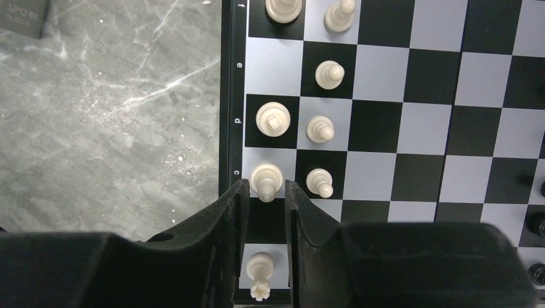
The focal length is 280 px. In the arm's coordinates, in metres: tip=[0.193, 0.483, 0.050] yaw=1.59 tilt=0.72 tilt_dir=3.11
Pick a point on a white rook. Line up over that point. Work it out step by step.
White rook: at (260, 270)
Where the gripper would land: (266, 179)
Error right in the picture: about -0.004 m
Error up in the picture: about -0.062 m
Picture right, in the arm's axes = (cos(yaw), sin(yaw)) = (cos(1.59), sin(1.59)) = (-0.019, 1.000)
Picture up, in the arm's axes = (-sin(yaw), cos(yaw)) = (-1.000, -0.019)
Move = error right * picture right + error up * picture up = -0.004 * (-0.019, 1.000) + (-0.062) * (-1.000, -0.019) = (0.062, -0.003) m
Target = tip + move = (0.193, 0.483) + (0.062, -0.003) = (0.255, 0.480) m
Length of the move = sqrt(0.062^2 + (-0.003)^2) = 0.062 m
Lined up before moving (within 0.02 m)? 0.062 >= 0.02, so no
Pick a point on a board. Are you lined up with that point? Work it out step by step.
Board: at (411, 128)
Where the gripper would land: (266, 179)
Error right in the picture: about 0.090 m
Error up in the picture: about 0.030 m
Picture right, in the arm's axes = (cos(yaw), sin(yaw)) = (cos(1.59), sin(1.59)) = (-0.019, 1.000)
Picture up, in the arm's axes = (-sin(yaw), cos(yaw)) = (-1.000, -0.019)
Move = error right * picture right + error up * picture up = 0.090 * (-0.019, 1.000) + 0.030 * (-1.000, -0.019) = (-0.032, 0.089) m
Target = tip + move = (0.193, 0.483) + (-0.032, 0.089) = (0.161, 0.572) m
Length of the move = sqrt((-0.032)^2 + 0.089^2) = 0.095 m
Lined up (within 0.02 m)? 0.095 >= 0.02, so no
